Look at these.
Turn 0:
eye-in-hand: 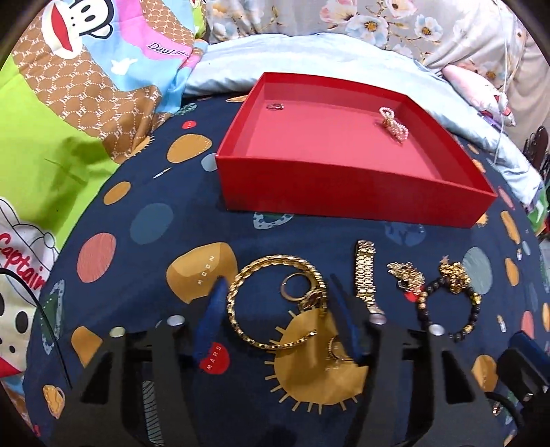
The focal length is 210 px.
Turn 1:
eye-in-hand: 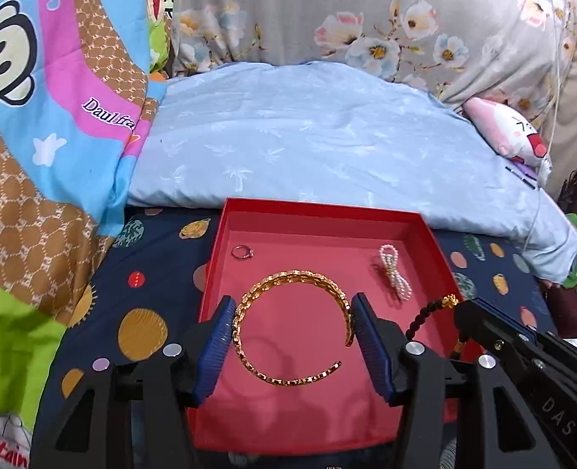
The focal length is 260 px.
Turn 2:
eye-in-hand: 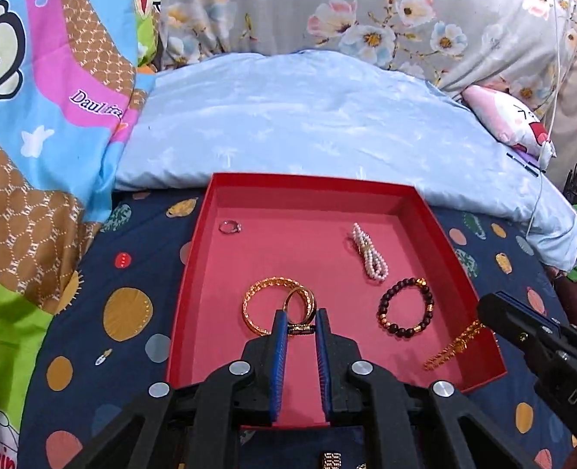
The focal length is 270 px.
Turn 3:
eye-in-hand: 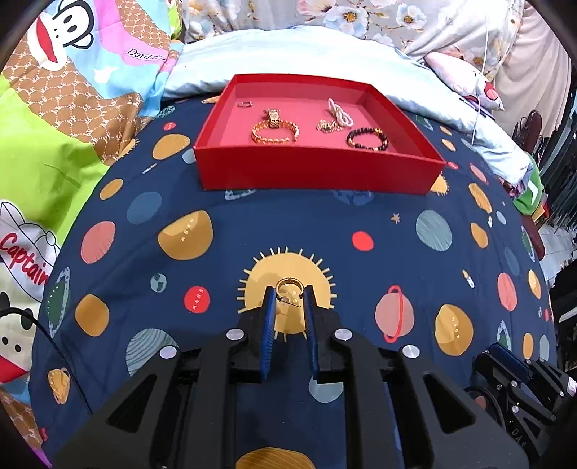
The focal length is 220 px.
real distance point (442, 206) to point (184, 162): 12 inches
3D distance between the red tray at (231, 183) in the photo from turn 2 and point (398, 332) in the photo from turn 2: 9 inches
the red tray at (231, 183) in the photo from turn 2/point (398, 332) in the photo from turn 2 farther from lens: the red tray at (231, 183) in the photo from turn 2
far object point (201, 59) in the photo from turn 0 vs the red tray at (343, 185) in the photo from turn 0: point (201, 59) in the photo from turn 0
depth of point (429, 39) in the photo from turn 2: 29 inches
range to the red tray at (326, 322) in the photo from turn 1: 9 inches
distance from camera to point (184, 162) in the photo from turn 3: 9 inches
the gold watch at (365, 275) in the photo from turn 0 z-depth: 5 inches
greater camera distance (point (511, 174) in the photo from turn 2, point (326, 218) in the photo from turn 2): point (511, 174) in the photo from turn 2
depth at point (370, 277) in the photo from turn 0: 5 inches
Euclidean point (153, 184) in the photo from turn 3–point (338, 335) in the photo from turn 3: 9 inches
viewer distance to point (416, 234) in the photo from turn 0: 6 inches
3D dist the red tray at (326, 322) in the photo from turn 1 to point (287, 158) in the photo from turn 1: 10 inches
